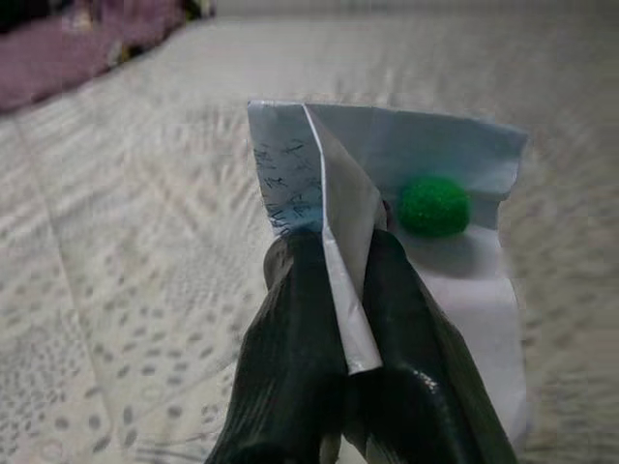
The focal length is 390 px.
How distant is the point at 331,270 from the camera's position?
0.063 metres

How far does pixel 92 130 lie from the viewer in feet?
1.613

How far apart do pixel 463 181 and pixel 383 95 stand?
463 millimetres

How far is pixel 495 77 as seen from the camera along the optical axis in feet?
1.915

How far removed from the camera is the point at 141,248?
0.961 feet

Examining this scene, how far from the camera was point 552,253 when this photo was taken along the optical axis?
26.9 centimetres

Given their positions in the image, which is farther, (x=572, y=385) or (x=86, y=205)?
(x=86, y=205)

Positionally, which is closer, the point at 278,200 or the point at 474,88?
the point at 278,200

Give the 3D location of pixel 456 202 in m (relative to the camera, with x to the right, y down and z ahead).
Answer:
(0.042, -0.008, 0.112)

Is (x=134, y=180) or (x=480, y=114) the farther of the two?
(x=480, y=114)

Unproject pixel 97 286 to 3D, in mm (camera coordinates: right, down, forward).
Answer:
(-142, 38, 264)

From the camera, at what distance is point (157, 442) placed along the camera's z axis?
181mm

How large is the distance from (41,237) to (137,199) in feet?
0.258

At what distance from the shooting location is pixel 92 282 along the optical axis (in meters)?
0.267

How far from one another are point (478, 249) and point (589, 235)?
0.229 m

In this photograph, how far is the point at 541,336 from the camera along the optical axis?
0.710 ft

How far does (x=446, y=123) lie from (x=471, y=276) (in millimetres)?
44
